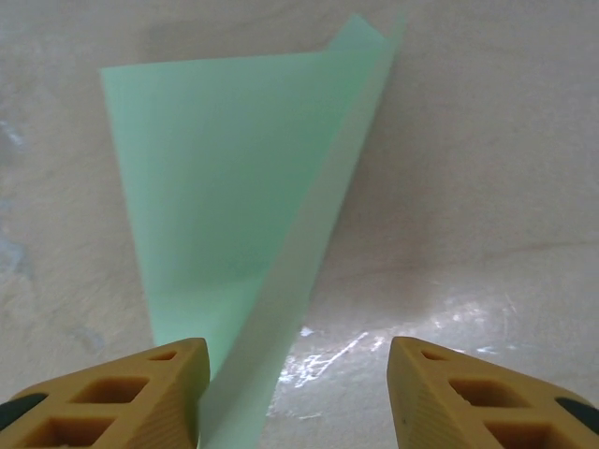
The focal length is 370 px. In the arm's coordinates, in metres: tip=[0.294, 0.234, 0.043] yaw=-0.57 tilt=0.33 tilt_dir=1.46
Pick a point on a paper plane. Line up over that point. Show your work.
Paper plane: at (234, 196)
Where the gripper would land: (314, 307)
Offset right in the image ≈ -0.026 m
Offset up in the image ≈ 0.037 m
Image right, in the arm's axes = (cos(yaw), sin(yaw)) = (cos(-0.57), sin(-0.57)) = (0.842, -0.540)
Image up, in the arm's axes = (-sin(yaw), cos(yaw)) = (0.540, 0.842)
Move = offset right × image right + offset up × image up = -0.026 × (0.842, -0.540) + 0.037 × (0.540, 0.842) = (-0.002, 0.045) m
Target = tip + move = (0.294, 0.234) + (-0.002, 0.045) = (0.292, 0.279) m
Length of the move = √((-0.002)² + 0.045²) = 0.045 m
Lined up already (within 0.02 m)? 0.045 ≥ 0.02, so no
